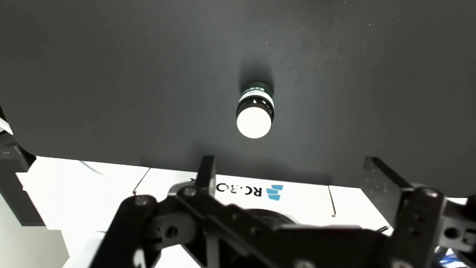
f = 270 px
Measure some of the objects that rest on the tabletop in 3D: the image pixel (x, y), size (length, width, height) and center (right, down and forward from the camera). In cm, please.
- dark bottle with white cap: [255, 113]; [5.6, 5.5, 12.2]; [3.2, -5.1, 47.2] cm

